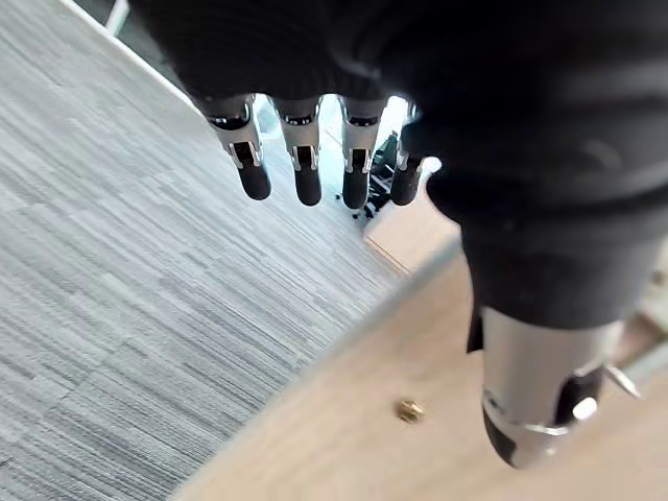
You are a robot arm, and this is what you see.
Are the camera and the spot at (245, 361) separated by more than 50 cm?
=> Yes.
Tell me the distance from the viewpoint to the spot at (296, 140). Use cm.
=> 14.8 cm.
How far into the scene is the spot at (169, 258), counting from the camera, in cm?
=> 117.5 cm.
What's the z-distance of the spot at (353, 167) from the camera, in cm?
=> 16.7 cm.
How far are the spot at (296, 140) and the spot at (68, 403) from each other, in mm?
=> 827 mm.
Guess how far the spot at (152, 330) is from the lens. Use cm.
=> 91.3 cm.
